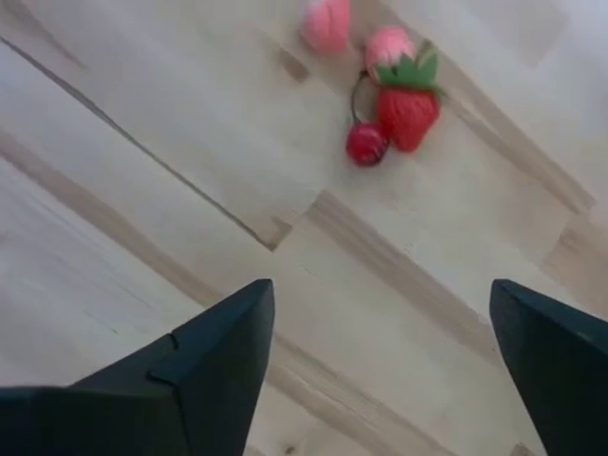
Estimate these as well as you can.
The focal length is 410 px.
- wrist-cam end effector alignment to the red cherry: Left 0.6cm / up 2.4cm.
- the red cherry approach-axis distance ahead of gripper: 11.4cm.
